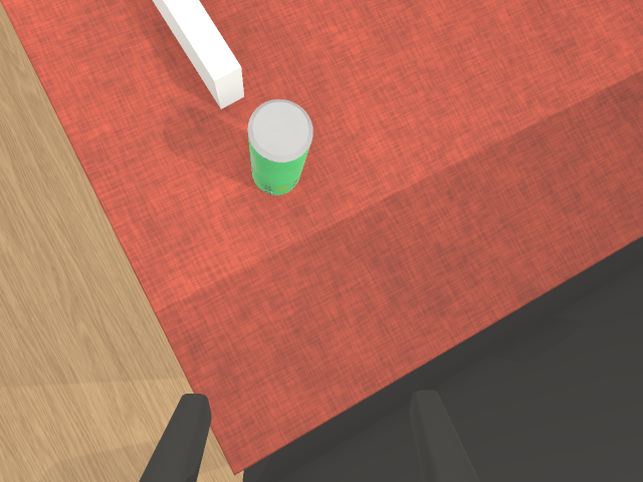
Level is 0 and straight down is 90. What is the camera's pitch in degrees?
80
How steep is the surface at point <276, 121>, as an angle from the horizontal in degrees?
0
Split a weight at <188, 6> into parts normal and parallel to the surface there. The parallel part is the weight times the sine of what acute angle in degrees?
0
